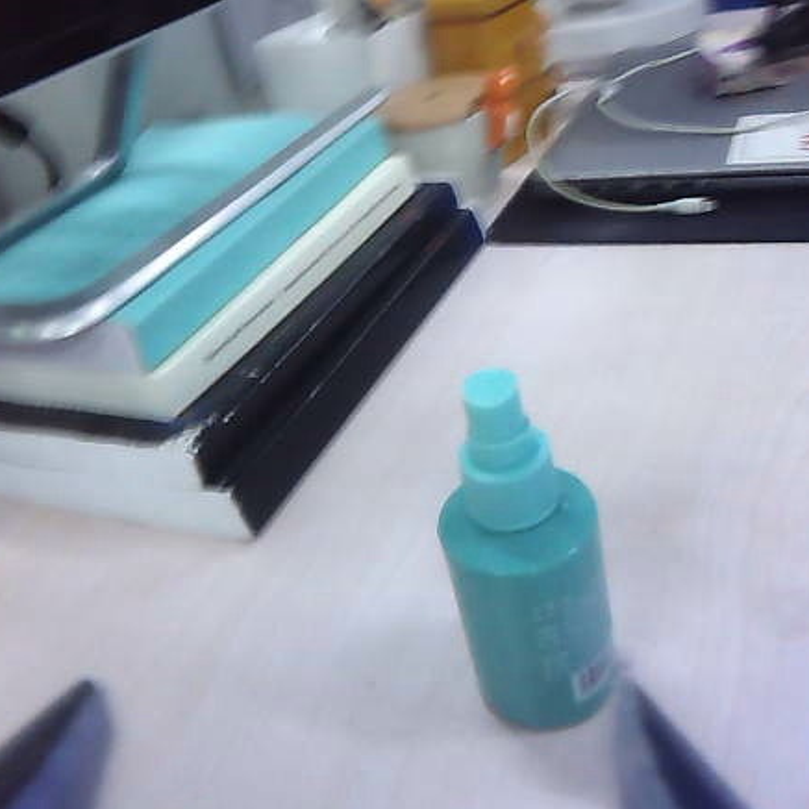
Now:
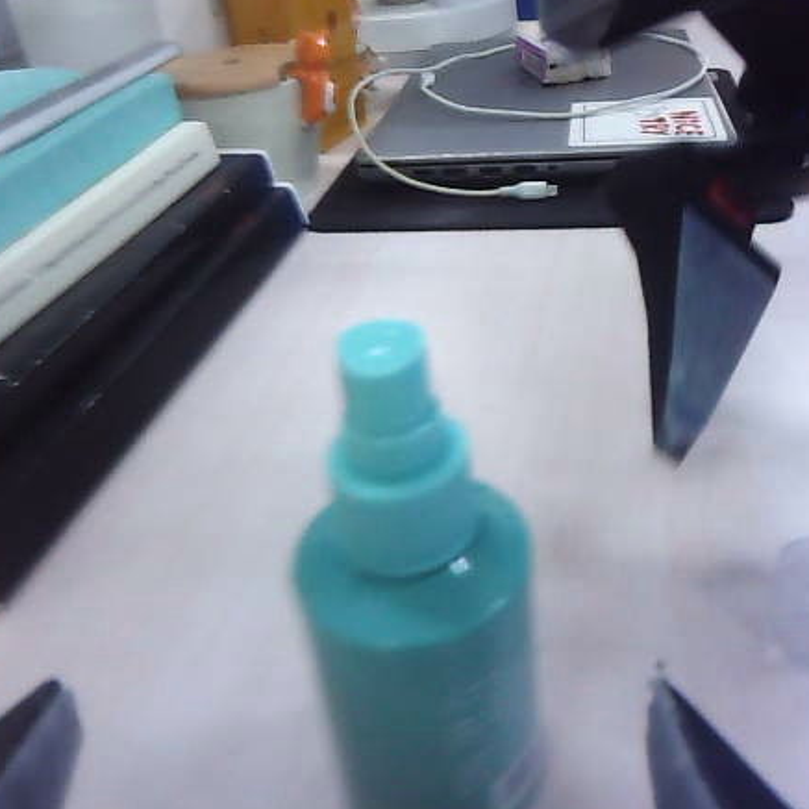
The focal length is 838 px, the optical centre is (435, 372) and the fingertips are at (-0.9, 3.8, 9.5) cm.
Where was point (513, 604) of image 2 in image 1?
[584, 553]
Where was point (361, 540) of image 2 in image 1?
[479, 508]
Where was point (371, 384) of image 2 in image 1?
[483, 410]
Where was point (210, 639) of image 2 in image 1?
[394, 566]
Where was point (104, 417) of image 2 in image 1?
[326, 401]
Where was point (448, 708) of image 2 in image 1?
[535, 619]
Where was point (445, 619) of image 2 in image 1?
[532, 560]
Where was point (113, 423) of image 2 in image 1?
[333, 405]
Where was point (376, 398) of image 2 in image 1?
[487, 419]
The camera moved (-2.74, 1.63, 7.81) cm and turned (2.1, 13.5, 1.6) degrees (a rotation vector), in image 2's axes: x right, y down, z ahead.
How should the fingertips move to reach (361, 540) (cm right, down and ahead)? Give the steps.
In image 1: (479, 508)
Lens distortion: small
With the camera's turn undone = (479, 508) rotated by (-2.1, -13.5, -1.6) degrees = (284, 544)
Shift in x = 284 - 361 = -77 px
Pixels from centre = 284 - 435 = -151 px
Depth = (focal length * move right - pixels from centre * move ahead) / shift = (838 * (-2.74) - (-151) * 7.81) / (-77) = (-2296.12 - (-1179.31)) / (-77) = -1116.81 / (-77) = 14.5 cm
Right of the camera = (x - centre x) * depth / focal length = (361 - 435) * 14.5 / 838 = -1.3 cm
Down from the camera = (y - centre y) * depth / focal length = (540 - 372) * 14.5 / 838 = 2.9 cm
From the fingertips = (right, down, depth) - fingertips = (-1.3, 2.9, 14.5) - (-0.9, 3.8, 9.5) = (-0.4, -0.9, 5.0) cm
If I closed now, would that point be between the fingertips? no
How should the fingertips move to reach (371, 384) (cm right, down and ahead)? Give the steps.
In image 1: (483, 410)
Lens distortion: small
With the camera's turn undone = (483, 410) rotated by (-2.1, -13.5, -1.6) degrees = (285, 443)
Shift in x = 285 - 371 = -86 px
Pixels from centre = 285 - 435 = -150 px
Depth = (focal length * move right - pixels from centre * move ahead) / shift = (838 * (-2.74) - (-150) * 7.81) / (-86) = (-2296.12 - (-1171.5)) / (-86) = -1124.62 / (-86) = 13.1 cm
Right of the camera = (x - centre x) * depth / focal length = (371 - 435) * 13.1 / 838 = -1.0 cm
Down from the camera = (y - centre y) * depth / focal length = (384 - 372) * 13.1 / 838 = 0.2 cm
From the fingertips = (right, down, depth) - fingertips = (-1.0, 0.2, 13.1) - (-0.9, 3.8, 9.5) = (-0.1, -3.6, 3.6) cm
If I closed now, would that point be between the fingertips? no
